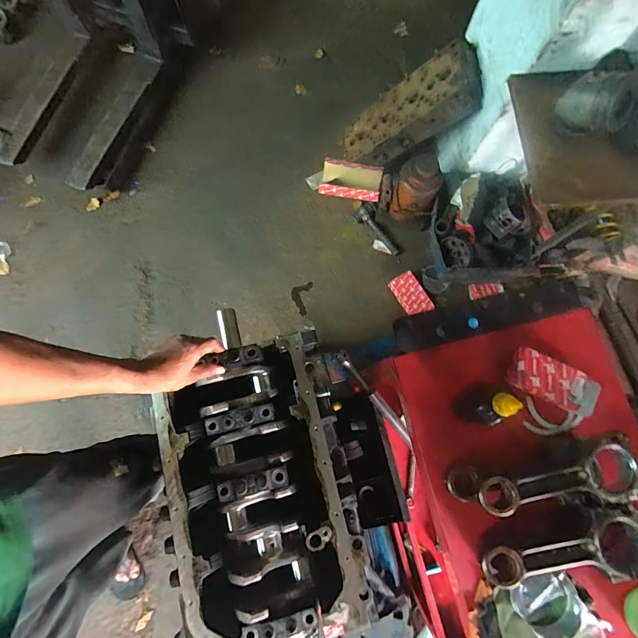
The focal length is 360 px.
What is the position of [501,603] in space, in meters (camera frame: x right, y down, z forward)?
(0.250, 0.388, 0.488)

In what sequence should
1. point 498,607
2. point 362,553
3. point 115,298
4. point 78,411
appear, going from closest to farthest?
1. point 498,607
2. point 362,553
3. point 78,411
4. point 115,298

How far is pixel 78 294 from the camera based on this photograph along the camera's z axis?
1409mm

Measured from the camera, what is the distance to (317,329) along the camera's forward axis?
4.303 ft

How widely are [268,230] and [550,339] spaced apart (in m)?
1.144

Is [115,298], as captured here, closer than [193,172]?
Yes

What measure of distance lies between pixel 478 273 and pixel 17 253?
1746 millimetres

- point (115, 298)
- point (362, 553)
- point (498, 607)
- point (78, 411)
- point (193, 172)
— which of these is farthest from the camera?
point (193, 172)

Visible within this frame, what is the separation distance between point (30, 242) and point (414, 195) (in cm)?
149.9

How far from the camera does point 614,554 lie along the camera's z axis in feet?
1.677

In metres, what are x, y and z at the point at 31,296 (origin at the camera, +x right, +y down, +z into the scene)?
(-1.138, -0.090, 1.413)

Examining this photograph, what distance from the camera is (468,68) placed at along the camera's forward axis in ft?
3.398

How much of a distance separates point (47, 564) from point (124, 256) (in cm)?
119.8

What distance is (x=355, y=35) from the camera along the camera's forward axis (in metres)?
1.551

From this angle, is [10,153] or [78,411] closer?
[78,411]

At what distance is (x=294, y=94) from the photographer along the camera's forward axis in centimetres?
150.4

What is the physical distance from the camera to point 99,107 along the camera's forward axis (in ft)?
4.695

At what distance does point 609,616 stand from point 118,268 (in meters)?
1.632

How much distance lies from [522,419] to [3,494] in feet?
2.238

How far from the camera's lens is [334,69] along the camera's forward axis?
1.573m

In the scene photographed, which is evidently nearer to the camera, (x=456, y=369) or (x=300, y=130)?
(x=456, y=369)

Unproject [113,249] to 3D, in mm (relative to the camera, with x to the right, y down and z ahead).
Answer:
(-825, -279, 1433)

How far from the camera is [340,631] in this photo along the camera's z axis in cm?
104.1
